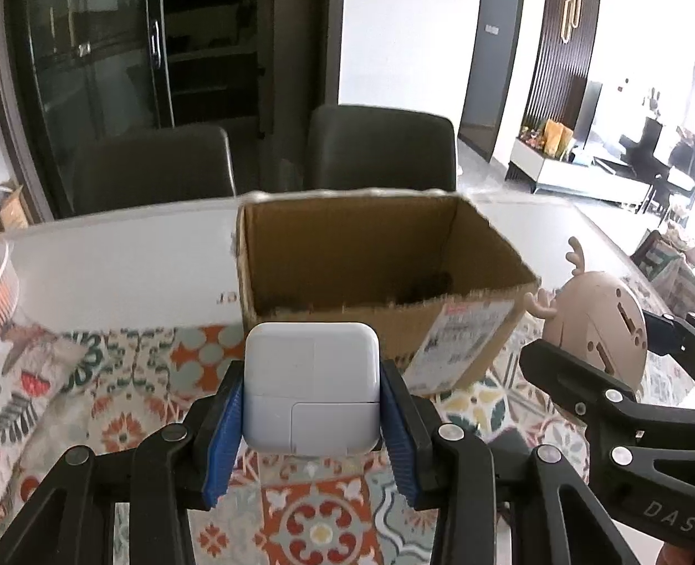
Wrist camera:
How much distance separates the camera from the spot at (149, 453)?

Approximately 6.0 centimetres.

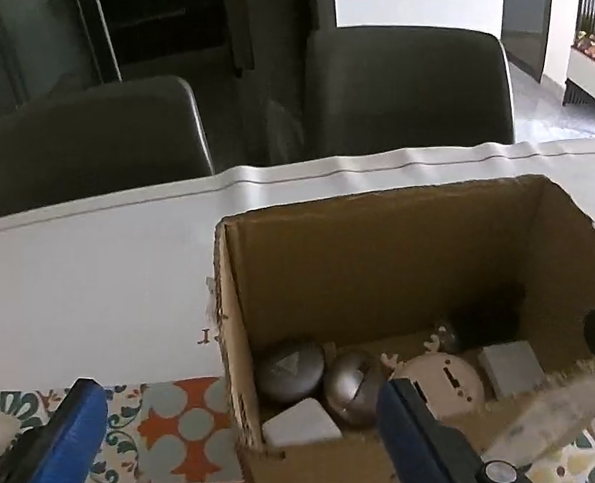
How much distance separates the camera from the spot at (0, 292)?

Approximately 43.3 centimetres.

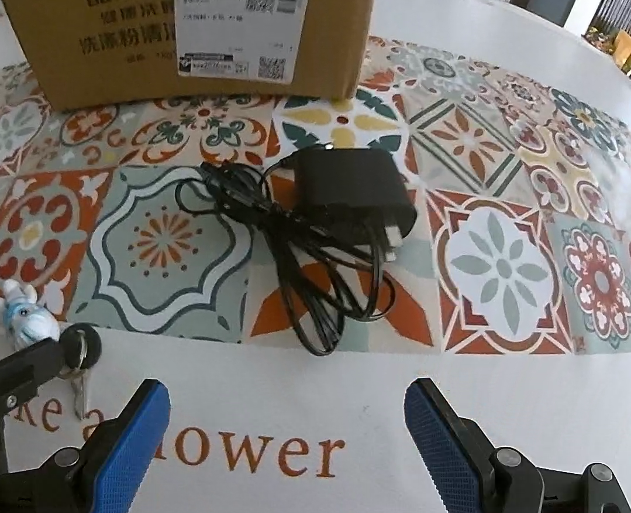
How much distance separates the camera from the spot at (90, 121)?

Approximately 21.7 centimetres.

